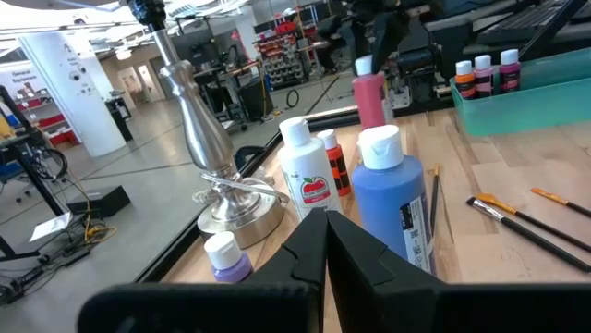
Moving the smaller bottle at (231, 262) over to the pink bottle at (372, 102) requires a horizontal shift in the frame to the right.
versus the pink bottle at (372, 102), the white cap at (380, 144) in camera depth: closer
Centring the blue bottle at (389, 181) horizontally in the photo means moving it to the left.
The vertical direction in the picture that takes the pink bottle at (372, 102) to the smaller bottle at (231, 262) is down.
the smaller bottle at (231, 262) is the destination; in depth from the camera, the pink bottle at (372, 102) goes closer
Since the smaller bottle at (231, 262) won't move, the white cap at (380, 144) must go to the left in the image to meet it.
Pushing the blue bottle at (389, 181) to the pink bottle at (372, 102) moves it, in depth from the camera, farther
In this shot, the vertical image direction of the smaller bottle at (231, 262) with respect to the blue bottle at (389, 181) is down.
